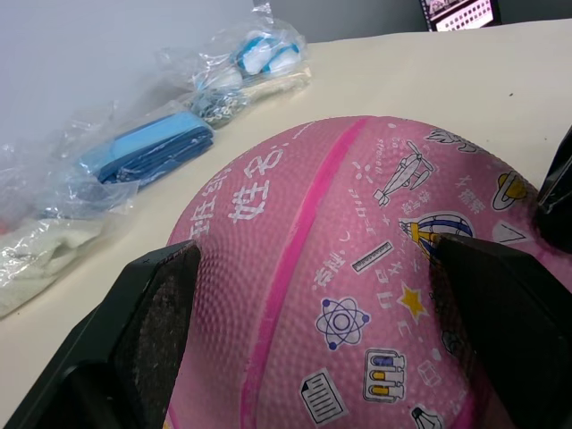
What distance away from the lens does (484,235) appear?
0.317 ft

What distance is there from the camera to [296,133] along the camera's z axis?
125 mm

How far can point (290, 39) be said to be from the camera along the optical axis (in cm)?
64.9

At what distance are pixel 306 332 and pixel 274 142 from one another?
0.069 m

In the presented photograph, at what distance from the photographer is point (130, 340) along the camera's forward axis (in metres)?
0.061

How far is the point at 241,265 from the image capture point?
9.4cm

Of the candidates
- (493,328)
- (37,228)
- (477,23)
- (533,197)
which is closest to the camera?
(493,328)

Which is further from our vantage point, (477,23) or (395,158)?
(477,23)

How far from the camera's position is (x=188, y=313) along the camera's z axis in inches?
3.66

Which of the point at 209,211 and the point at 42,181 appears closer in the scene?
the point at 209,211

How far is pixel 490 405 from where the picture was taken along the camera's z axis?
0.260 ft

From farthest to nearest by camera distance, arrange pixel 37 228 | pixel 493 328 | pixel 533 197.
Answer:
pixel 37 228, pixel 533 197, pixel 493 328

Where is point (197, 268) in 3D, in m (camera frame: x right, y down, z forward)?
(-0.026, 0.016, 0.101)

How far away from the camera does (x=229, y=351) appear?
3.49 inches

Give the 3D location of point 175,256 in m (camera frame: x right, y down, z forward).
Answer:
(-0.028, 0.010, 0.086)

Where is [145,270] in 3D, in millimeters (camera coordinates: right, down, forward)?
(-31, 12, 74)

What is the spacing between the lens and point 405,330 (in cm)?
8.2

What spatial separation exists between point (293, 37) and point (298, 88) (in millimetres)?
134

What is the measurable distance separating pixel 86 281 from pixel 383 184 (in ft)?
1.202

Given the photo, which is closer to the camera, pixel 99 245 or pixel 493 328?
pixel 493 328

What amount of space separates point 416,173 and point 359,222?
0.088 ft

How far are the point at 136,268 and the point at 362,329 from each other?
52 mm

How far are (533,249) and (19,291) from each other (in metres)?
0.428
